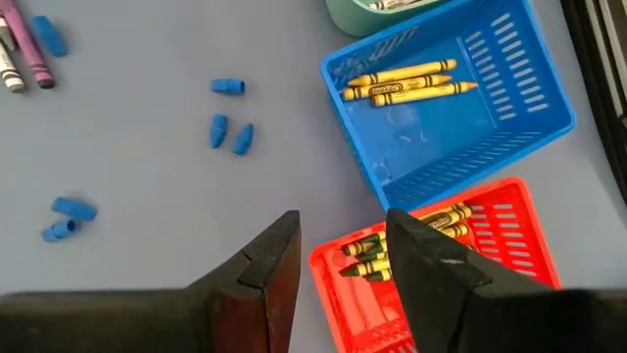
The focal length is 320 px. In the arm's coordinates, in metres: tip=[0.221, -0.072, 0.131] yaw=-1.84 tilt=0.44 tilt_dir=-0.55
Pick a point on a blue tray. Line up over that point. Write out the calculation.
Blue tray: at (460, 108)
Going straight down, the gripper lands at: (303, 209)
Gap right in the image ≈ 0.131 m
Gap up in the image ≈ 0.083 m
Image right, in the arm's axes = (cos(yaw), sin(yaw)) = (cos(-1.84), sin(-1.84)) = (-0.266, -0.964)
Image up, in the arm's axes = (-sin(yaw), cos(yaw)) = (0.964, -0.266)
Move = gap right · image right + gap up · image up = 0.131 · (-0.266, -0.964) + 0.083 · (0.964, -0.266) = (0.045, -0.148) m
Goal = tip + move = (0.221, -0.072) + (0.045, -0.148) = (0.266, -0.220) m
Distance to move = √(0.045² + (-0.148)²) = 0.155 m
Lined up already (within 0.02 m)? 0.155 ≥ 0.02, so no
